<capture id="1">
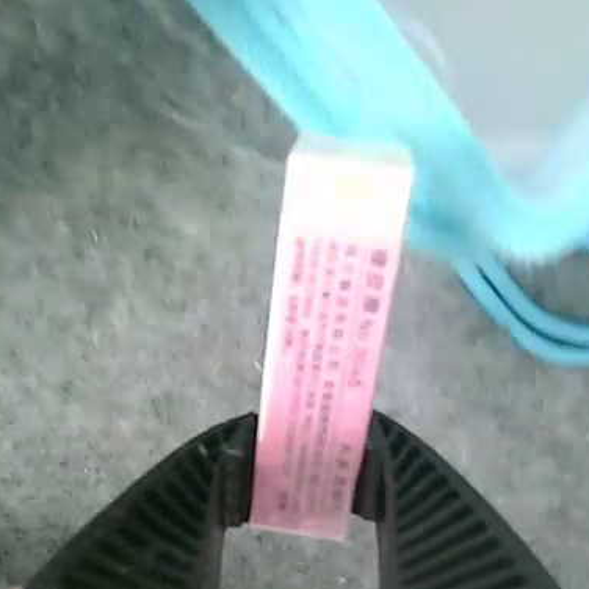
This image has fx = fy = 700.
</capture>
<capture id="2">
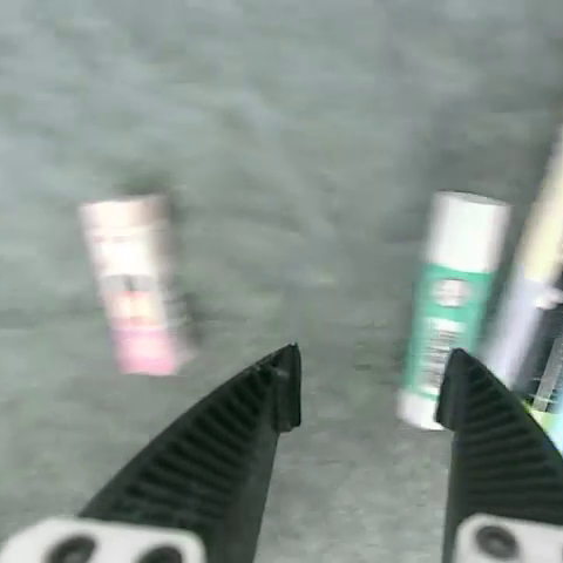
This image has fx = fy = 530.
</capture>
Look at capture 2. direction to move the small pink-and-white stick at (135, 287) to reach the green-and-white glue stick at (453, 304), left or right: right
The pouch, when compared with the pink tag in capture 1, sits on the right.
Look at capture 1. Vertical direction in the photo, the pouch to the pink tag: down.
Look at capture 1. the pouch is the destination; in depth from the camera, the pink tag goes farther
